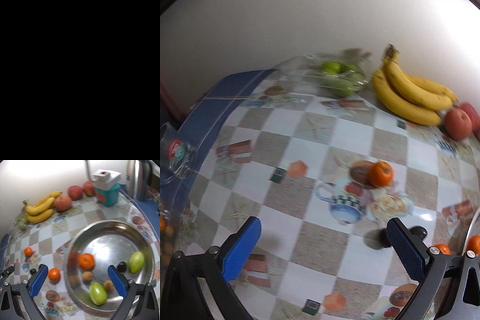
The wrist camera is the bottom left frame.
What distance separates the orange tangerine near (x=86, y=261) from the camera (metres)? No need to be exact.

0.16 metres

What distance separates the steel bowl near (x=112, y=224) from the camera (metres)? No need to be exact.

0.19 metres

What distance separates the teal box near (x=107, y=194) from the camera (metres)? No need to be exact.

0.21 metres

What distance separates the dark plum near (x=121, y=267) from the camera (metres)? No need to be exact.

0.15 metres

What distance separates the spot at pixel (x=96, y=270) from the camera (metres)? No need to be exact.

0.18 metres

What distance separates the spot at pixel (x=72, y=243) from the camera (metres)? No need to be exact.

0.19 metres

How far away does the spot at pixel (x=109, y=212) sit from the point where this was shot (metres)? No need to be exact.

0.25 metres

